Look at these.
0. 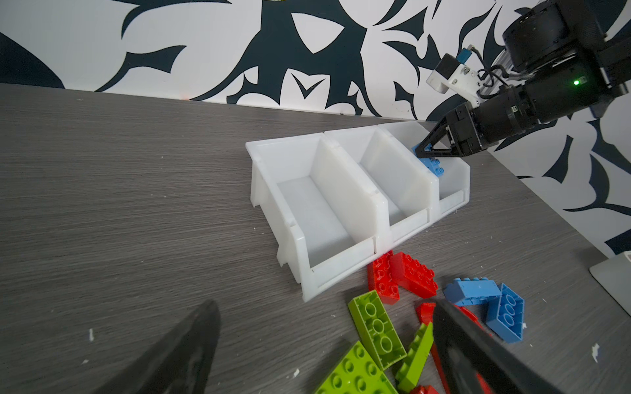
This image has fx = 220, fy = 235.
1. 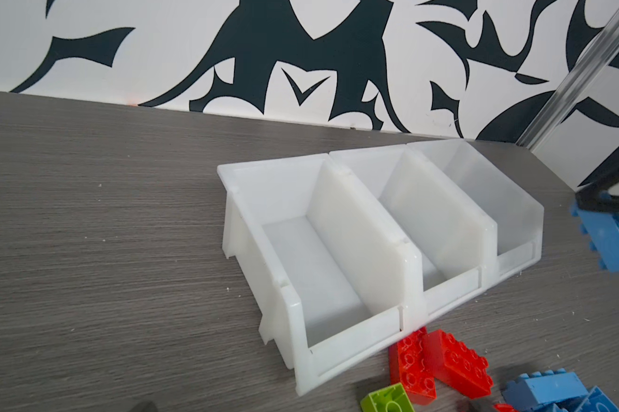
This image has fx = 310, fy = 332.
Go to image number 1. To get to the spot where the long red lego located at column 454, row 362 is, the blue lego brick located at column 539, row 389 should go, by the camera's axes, 7.7 centimeters left, 2.5 centimeters up and 0.7 centimeters back.
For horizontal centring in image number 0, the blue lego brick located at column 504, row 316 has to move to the left.
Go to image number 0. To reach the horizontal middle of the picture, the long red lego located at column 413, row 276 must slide left.
